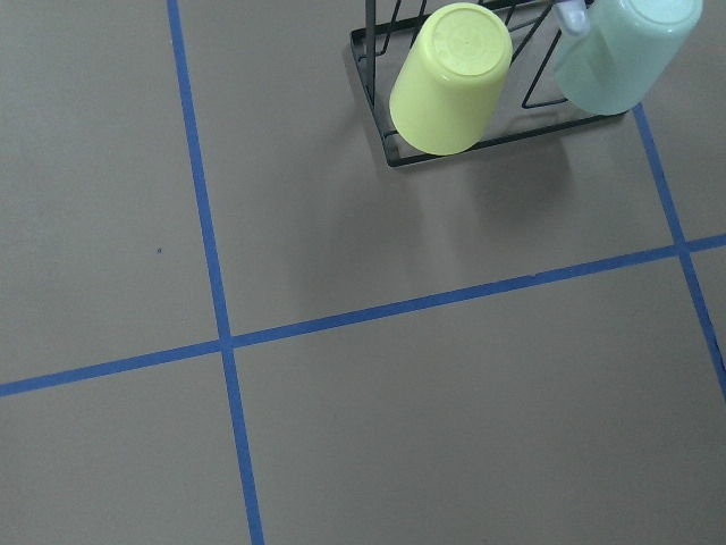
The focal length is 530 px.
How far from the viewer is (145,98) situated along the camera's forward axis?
483 mm

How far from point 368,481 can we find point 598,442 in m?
0.19

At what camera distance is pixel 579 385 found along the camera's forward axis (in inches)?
17.31

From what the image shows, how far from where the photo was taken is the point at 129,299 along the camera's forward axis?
1.484ft

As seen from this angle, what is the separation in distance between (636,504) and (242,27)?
540 mm

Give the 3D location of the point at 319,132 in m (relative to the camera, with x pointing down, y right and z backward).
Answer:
(-0.129, -0.040, -0.477)

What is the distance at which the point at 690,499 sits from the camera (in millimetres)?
425

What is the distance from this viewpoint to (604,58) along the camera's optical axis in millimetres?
357

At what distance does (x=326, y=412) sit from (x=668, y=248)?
328 mm

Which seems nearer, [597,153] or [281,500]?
[281,500]

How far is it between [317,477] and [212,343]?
14.1 centimetres

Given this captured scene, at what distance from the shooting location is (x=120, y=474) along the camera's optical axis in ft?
1.41

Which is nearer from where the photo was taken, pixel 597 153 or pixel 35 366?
pixel 35 366

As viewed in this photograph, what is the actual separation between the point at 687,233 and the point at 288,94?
37.7 centimetres

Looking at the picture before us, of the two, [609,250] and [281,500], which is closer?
[281,500]

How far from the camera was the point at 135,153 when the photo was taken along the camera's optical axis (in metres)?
0.47

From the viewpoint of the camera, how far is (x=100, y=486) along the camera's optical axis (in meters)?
0.43

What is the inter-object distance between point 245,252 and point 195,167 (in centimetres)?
9.1

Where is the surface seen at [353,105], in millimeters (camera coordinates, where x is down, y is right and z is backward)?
(-155, -9, -481)

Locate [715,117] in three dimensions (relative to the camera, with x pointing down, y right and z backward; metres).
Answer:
(-0.144, 0.323, -0.480)

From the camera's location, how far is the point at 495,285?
0.45m
